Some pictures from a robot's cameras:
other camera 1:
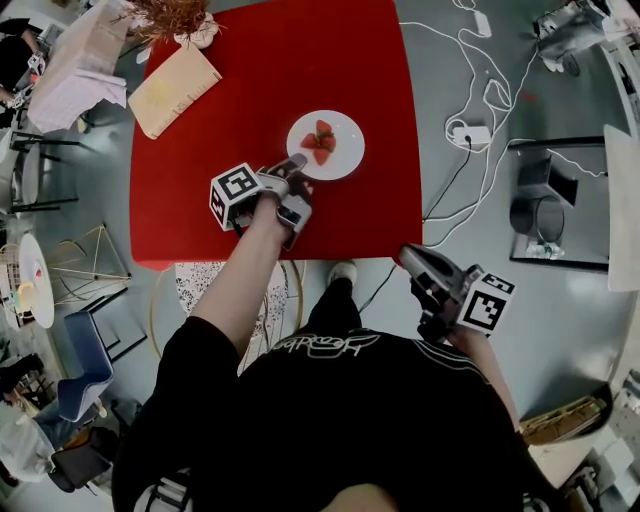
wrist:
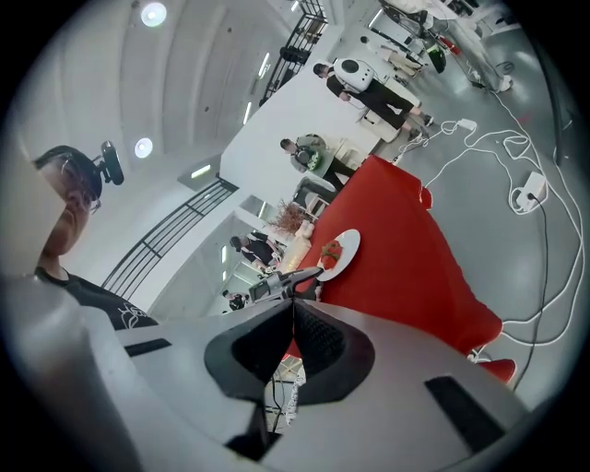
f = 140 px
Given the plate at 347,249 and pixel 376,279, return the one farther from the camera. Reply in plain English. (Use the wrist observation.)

I'd go with the plate at 347,249.

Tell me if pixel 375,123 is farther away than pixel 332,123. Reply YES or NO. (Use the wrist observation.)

NO

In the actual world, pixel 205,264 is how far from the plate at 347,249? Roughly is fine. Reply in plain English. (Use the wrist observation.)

15 ft

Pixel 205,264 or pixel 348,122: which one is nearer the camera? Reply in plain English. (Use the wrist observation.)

Pretty sure it's pixel 348,122.

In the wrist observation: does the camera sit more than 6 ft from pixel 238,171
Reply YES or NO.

YES

